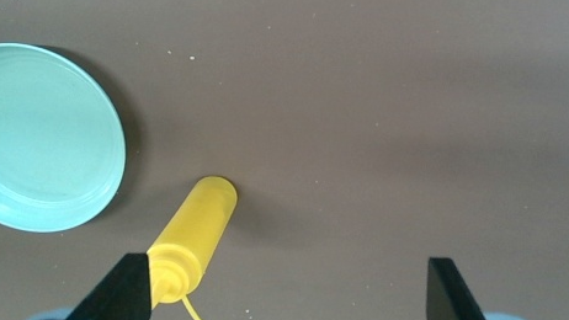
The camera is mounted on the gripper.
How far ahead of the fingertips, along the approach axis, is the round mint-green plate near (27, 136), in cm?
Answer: Approx. 32.7 cm.
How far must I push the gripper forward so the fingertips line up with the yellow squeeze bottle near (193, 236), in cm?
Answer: 22.3 cm in the pointing direction.
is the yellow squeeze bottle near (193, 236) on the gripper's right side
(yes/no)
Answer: no
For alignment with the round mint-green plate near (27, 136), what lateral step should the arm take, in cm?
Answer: Looks like 29.3 cm left.
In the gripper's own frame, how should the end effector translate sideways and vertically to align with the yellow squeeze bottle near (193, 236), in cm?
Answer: The gripper should go 9.5 cm left and 8.5 cm down.
